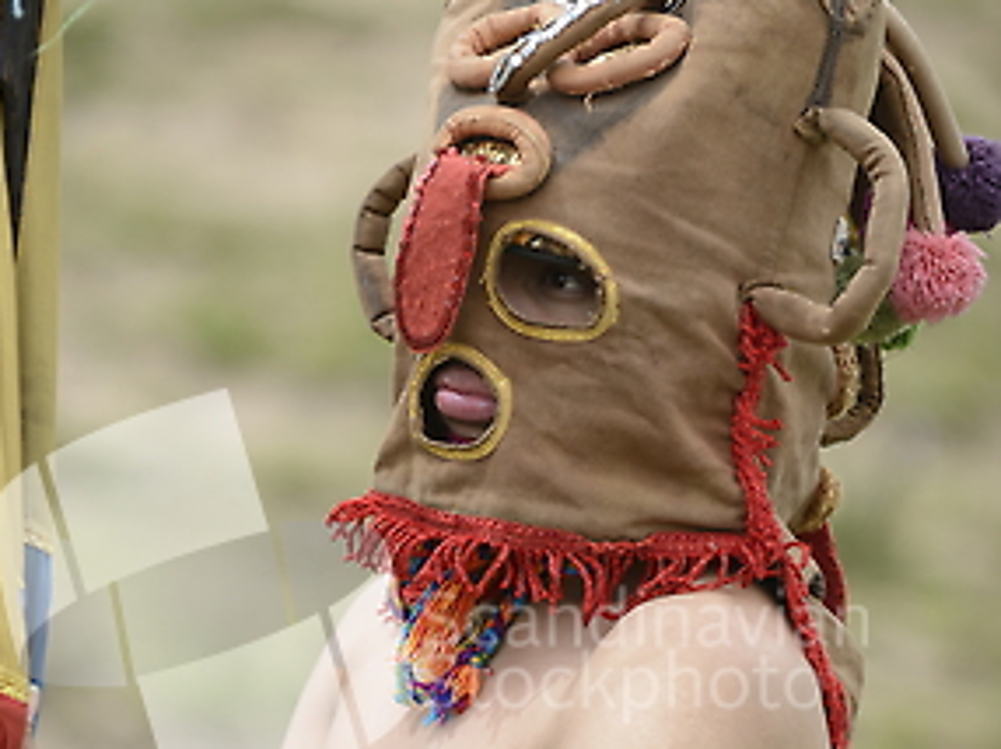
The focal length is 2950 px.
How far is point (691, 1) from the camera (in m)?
2.05
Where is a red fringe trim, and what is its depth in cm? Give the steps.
Location: (638, 572)
Edges: (344, 502), (841, 684)
Apparent size = sqrt((841 - 344)^2 + (684 - 502)^2) = 529 px
Actual size: about 36.9 cm
Distance from the camera = focal length * actual size / apparent size = 2950 * 36.9 / 529 = 205.8 cm
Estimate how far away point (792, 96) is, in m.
2.05
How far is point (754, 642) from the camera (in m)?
2.01
